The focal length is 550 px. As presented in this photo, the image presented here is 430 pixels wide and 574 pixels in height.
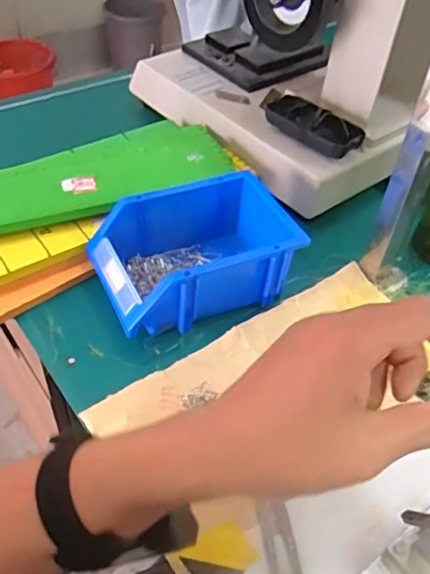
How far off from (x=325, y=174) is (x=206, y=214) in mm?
135

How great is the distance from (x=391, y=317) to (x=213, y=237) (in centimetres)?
36.6

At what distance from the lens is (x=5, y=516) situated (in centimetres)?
27.8

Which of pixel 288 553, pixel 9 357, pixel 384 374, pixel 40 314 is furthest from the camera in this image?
pixel 9 357

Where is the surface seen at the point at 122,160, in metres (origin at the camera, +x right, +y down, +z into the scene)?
(-0.104, -0.141, 0.620)

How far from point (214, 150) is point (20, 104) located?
1.179 ft

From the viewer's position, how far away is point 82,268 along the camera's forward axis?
1.846ft

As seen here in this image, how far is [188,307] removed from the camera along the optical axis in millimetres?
499

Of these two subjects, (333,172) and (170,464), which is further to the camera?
(333,172)

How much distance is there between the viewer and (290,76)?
2.480 feet

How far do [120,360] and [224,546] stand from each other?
0.611 feet

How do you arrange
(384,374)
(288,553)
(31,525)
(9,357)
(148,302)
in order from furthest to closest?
1. (9,357)
2. (148,302)
3. (288,553)
4. (384,374)
5. (31,525)

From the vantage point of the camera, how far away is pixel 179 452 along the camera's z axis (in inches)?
9.95

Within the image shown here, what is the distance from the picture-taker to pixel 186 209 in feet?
1.888

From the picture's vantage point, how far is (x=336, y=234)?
0.620m

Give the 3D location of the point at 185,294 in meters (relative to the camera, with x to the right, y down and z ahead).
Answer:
(-0.026, 0.007, 0.482)

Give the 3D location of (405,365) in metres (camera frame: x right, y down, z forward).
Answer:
(0.104, 0.043, 0.300)

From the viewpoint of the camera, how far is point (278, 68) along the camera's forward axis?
2.487 feet

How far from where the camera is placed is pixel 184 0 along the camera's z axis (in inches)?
47.47

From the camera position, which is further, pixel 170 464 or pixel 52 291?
pixel 52 291

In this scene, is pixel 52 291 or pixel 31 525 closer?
pixel 31 525

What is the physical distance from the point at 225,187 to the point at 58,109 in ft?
1.385

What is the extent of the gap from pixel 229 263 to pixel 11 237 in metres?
0.223
